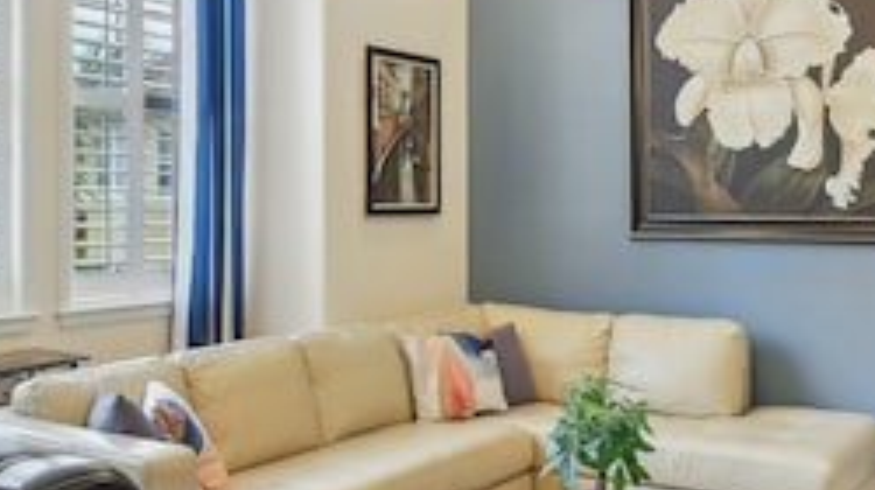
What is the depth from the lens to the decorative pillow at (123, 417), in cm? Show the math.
Edges: (85, 421), (159, 434)
True size across the view: about 20.7 cm
Size in pixels = sqrt((159 - 85)^2 + (434 - 421)^2) = 75 px
Focal length: about 1050 px
Depth = focal length * true size / size in pixels = 1050 * 20.7 / 75 = 289.8 cm
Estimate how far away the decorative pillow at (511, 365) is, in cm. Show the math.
Edges: (500, 324), (524, 405)
True size across the view: about 37.0 cm
Size in pixels = sqrt((524 - 500)^2 + (405 - 324)^2) = 84 px
Depth = focal length * true size / size in pixels = 1050 * 37.0 / 84 = 462.5 cm
